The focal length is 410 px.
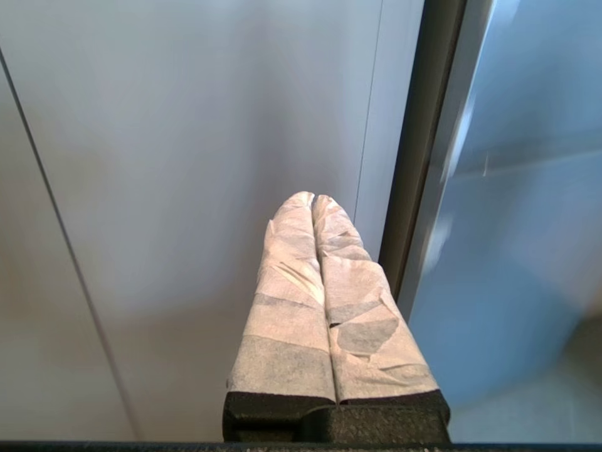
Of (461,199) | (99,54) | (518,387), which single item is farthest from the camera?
(518,387)

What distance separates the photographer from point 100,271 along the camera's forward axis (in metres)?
0.59

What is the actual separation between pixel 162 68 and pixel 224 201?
0.21 meters

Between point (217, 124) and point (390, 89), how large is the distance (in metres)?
0.26

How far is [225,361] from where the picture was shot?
81.7cm

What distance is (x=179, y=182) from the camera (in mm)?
568

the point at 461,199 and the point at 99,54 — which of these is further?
the point at 461,199

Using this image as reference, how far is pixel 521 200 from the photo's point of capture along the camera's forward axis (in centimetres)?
76.5

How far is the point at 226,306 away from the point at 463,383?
28.24 inches

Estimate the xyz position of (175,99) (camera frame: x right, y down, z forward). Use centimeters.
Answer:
(-15.6, -15.6, 50.3)

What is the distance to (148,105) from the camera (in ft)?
1.61

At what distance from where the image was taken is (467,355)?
40.28 inches

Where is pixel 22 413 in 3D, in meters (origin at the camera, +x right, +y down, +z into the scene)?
(-0.484, 0.325, 0.681)

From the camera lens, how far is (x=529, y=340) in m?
1.11

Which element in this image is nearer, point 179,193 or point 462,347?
point 179,193

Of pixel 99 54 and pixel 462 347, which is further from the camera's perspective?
pixel 462 347

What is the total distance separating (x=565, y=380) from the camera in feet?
4.25

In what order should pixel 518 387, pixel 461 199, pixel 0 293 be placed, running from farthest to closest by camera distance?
pixel 518 387 > pixel 461 199 > pixel 0 293

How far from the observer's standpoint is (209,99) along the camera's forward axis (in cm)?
51.9

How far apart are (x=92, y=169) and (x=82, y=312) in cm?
24.7

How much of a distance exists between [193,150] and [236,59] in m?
0.13

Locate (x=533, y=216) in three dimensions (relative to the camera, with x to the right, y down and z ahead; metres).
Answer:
(0.431, -0.018, 0.807)

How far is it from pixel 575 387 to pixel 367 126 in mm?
1146
